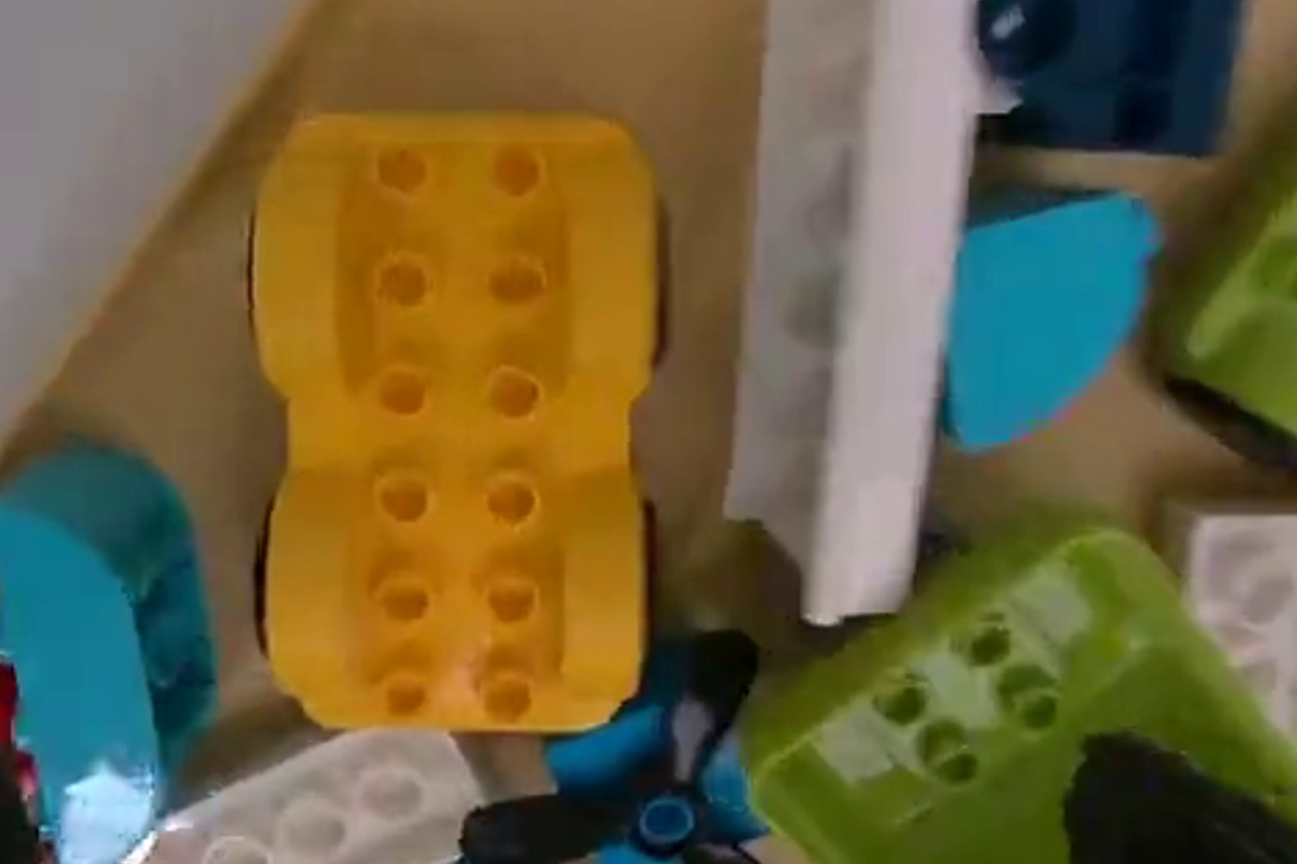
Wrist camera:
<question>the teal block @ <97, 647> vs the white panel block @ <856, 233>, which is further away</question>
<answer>teal block</answer>
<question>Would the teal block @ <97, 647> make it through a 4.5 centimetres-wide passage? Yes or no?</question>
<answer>yes</answer>
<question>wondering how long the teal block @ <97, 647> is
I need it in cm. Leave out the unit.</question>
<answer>6.3</answer>
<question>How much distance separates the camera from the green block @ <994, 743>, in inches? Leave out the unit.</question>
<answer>7.1</answer>
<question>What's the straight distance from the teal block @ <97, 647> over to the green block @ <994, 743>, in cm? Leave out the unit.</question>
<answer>14.7</answer>
